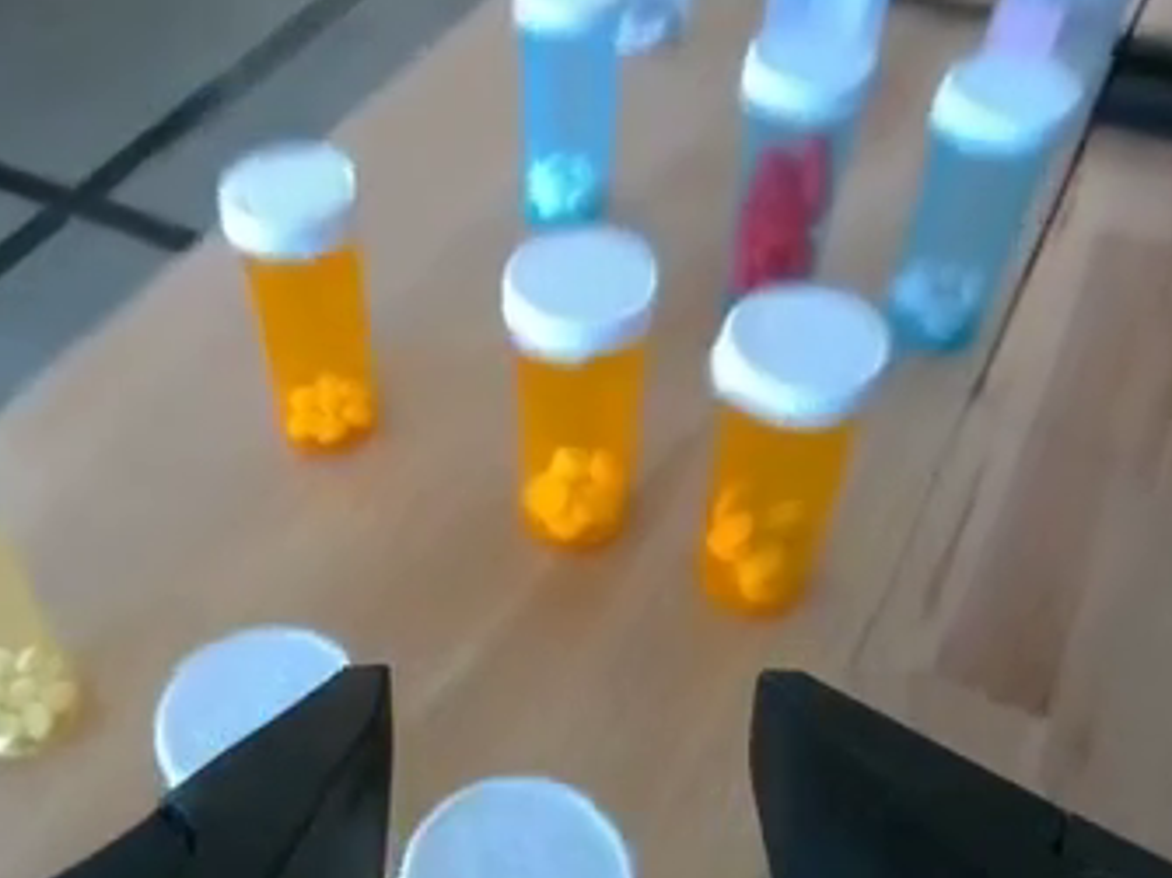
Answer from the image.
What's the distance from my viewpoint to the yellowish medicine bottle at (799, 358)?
It's about 7.3 in away.

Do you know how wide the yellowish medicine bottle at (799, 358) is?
Around 1.0 in, I'd say.

